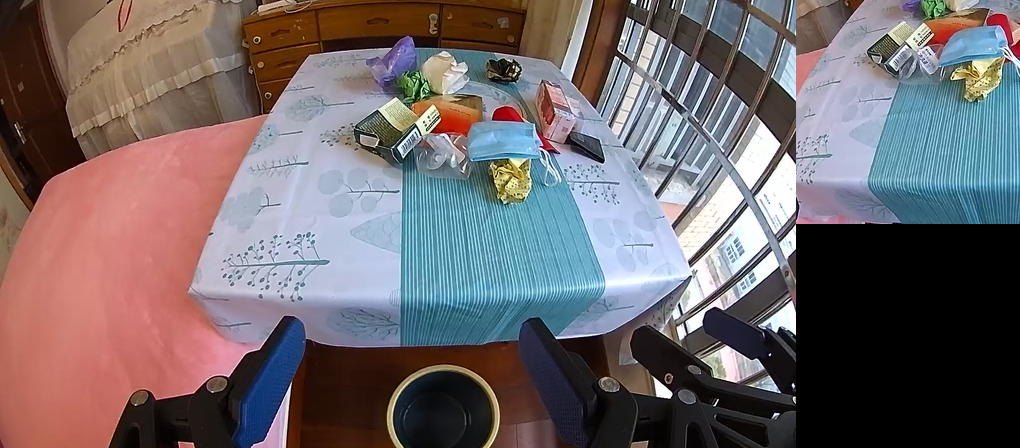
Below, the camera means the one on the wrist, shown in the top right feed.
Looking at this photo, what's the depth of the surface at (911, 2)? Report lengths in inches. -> It's 21.3 inches away.
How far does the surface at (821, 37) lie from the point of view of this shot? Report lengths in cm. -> The surface at (821, 37) sits about 155.4 centimetres away.
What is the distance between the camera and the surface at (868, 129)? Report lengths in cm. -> Roughly 38.3 centimetres.
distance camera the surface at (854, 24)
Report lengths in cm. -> Its depth is about 67.0 centimetres.
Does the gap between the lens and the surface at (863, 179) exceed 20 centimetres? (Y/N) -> Y
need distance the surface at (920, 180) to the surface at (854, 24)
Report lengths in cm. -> My estimate is 51.2 centimetres.
